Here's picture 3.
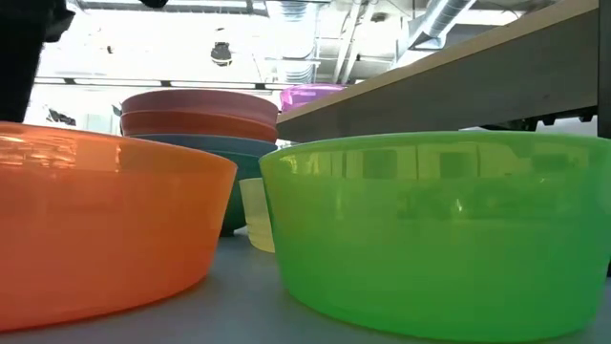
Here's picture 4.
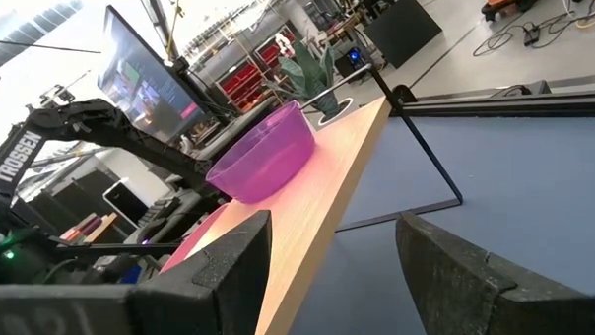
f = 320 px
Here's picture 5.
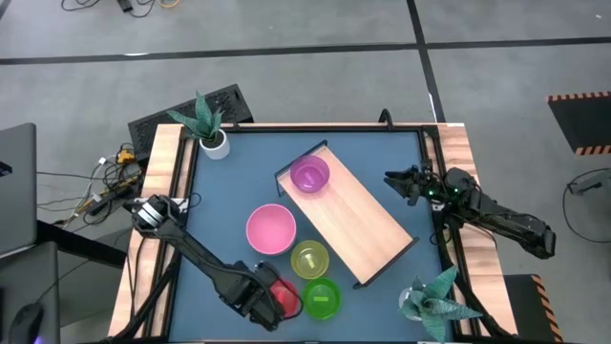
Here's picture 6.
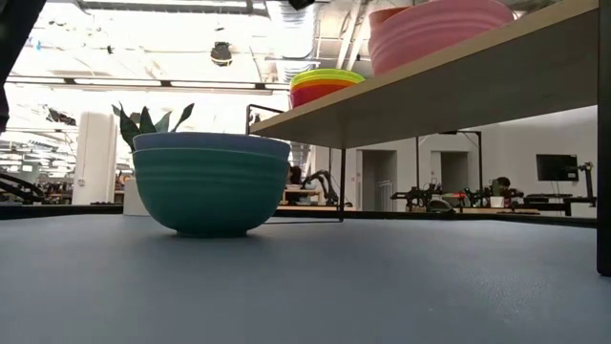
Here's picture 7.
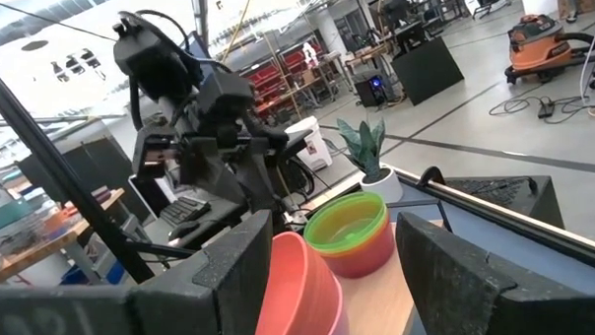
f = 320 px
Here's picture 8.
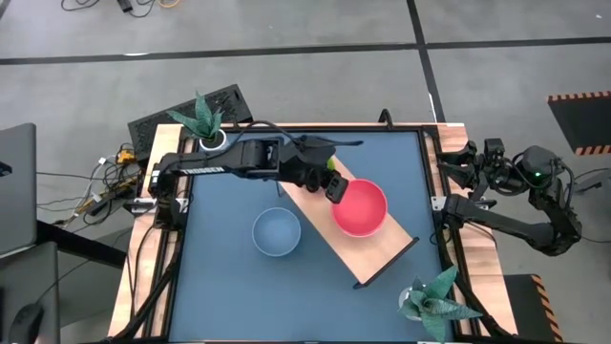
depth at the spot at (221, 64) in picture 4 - 17.4 feet
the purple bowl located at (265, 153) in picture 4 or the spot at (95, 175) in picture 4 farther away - the spot at (95, 175) in picture 4
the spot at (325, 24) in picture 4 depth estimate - 16.7 feet
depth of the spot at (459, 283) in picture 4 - 0.2 feet
